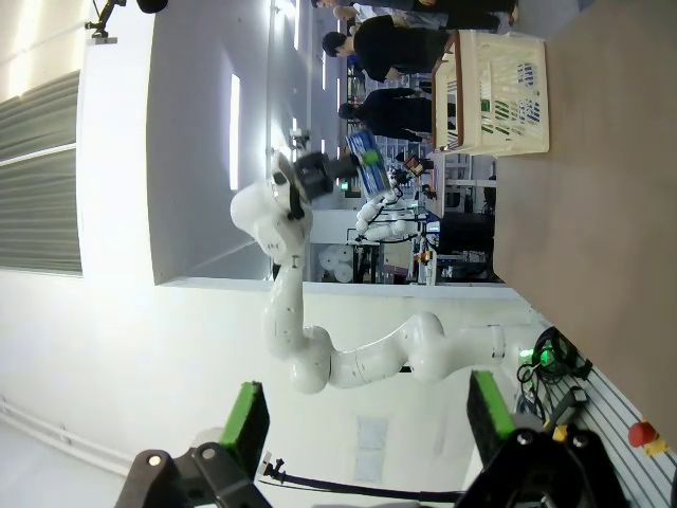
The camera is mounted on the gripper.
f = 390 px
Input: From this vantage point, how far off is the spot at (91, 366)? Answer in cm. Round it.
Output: Approx. 193 centimeters.
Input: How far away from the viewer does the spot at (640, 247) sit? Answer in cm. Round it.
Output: Approx. 39 centimeters.
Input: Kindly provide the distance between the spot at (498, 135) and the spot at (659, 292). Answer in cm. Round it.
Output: Approx. 41 centimeters.
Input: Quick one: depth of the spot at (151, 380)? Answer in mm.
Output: Approx. 1825 millimeters.
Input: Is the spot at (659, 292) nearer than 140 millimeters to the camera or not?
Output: Nope.
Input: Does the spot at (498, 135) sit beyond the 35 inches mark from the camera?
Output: Nope.
